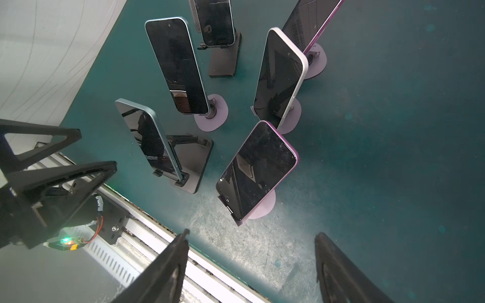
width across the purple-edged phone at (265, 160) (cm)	6.9
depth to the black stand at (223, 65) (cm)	40.5
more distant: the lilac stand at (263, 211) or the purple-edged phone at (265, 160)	lilac stand
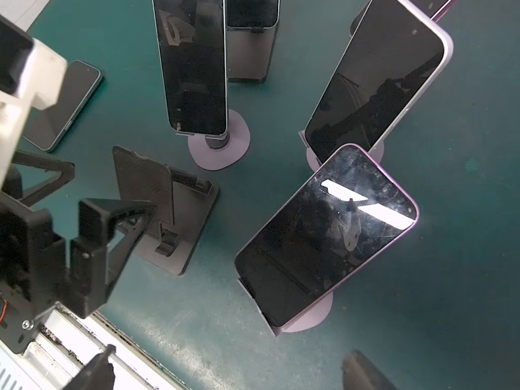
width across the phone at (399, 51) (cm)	6.9
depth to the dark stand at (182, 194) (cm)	38.0
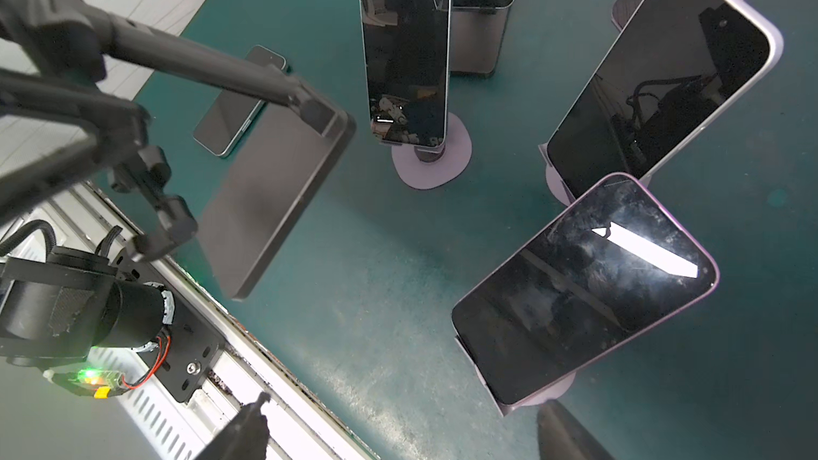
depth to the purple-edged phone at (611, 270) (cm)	19.5
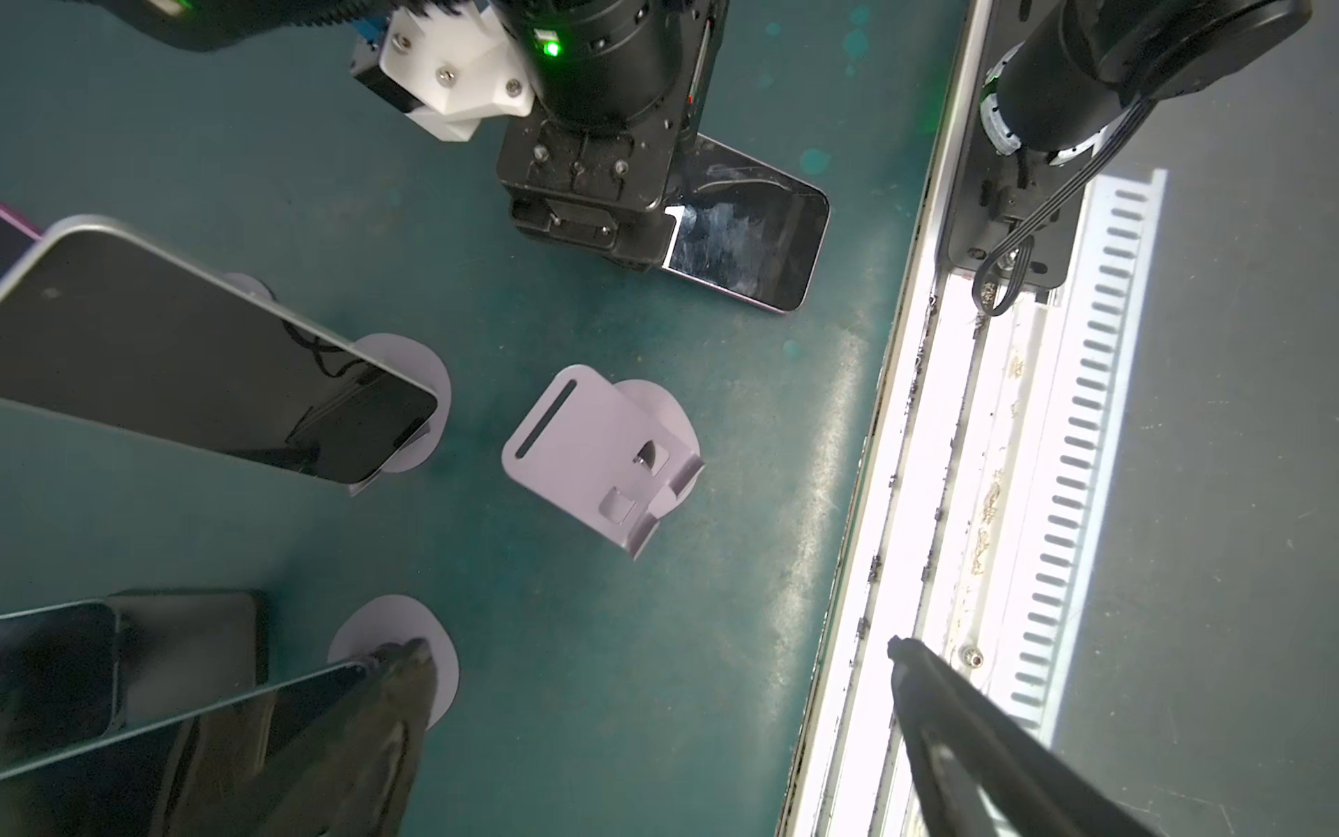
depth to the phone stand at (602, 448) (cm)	21.5
